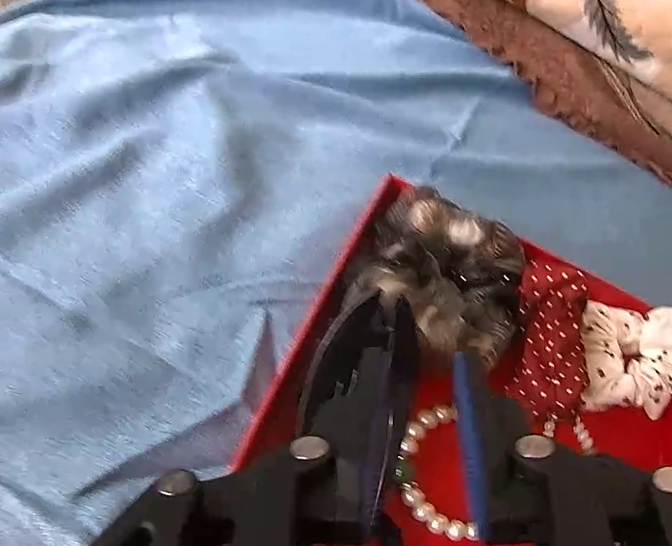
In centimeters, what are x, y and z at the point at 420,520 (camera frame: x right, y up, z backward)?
(3.3, -11.0, -17.4)

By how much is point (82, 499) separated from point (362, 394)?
0.482 ft

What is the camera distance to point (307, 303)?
0.766 ft

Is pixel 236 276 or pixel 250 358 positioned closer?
pixel 250 358

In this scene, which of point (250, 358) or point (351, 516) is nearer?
point (351, 516)

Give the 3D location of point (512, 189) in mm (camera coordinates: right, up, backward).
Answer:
(136, 65, -322)

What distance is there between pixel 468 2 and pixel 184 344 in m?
0.454

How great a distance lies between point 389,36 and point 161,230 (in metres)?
0.306

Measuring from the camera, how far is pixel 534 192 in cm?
32.7

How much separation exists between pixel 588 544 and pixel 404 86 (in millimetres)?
375

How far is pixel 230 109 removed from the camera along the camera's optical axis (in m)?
0.294

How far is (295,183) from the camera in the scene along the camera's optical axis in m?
0.281

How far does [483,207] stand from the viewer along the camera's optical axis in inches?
11.99

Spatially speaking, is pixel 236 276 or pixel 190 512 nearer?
pixel 190 512

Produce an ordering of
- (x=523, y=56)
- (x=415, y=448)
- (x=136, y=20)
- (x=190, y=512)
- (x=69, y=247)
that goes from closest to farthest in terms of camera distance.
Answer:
(x=190, y=512) → (x=415, y=448) → (x=69, y=247) → (x=136, y=20) → (x=523, y=56)

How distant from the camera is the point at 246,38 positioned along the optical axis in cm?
36.5

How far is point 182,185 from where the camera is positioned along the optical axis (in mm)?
259

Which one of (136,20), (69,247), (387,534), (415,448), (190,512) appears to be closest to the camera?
(190,512)

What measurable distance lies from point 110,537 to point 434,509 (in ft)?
0.508

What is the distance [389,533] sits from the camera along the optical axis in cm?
16.5

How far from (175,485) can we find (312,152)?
258 millimetres

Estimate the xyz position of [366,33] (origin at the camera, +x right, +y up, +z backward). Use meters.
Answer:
(0.022, 0.237, -0.399)

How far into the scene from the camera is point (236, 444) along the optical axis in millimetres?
184
